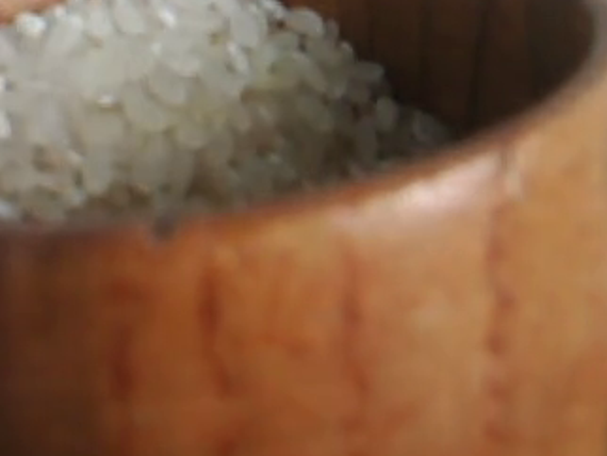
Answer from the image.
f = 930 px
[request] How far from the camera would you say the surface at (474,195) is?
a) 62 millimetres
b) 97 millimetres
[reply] a
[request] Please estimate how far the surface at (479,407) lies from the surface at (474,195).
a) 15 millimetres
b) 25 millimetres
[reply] a
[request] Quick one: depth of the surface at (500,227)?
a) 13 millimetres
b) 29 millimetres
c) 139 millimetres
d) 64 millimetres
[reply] d
